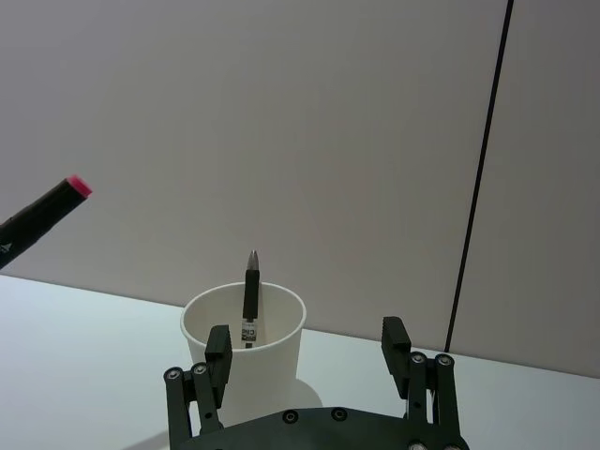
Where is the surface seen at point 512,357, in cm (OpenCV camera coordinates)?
(22.4, 13.8, 38.3)

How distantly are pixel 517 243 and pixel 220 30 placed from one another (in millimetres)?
339

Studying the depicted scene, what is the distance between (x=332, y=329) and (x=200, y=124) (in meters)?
0.27

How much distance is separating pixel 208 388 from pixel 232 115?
291 millimetres

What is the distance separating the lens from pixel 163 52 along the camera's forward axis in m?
0.37

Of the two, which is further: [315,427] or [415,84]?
[415,84]

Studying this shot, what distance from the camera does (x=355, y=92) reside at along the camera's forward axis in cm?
33.0

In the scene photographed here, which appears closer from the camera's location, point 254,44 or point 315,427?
point 315,427

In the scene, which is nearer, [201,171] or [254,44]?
[254,44]

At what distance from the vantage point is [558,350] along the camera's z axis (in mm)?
365

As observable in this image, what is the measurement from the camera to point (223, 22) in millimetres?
340

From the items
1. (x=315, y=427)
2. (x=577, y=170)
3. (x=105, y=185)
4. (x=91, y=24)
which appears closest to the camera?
(x=315, y=427)

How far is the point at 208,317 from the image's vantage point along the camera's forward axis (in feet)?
0.96

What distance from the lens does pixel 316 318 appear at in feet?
1.42

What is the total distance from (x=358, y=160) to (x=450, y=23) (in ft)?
0.43

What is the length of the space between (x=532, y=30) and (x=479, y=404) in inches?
12.53

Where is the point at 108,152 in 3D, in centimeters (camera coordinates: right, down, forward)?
(-22.1, -8.5, 42.8)

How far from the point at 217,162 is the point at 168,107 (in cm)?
7.7

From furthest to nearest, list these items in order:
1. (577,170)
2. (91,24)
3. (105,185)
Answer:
(105,185) > (91,24) > (577,170)

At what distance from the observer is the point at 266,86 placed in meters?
0.35

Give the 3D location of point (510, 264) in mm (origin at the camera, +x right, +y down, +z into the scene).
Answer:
(202, 37, 347)

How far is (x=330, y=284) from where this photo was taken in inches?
16.17

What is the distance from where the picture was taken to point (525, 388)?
0.35m
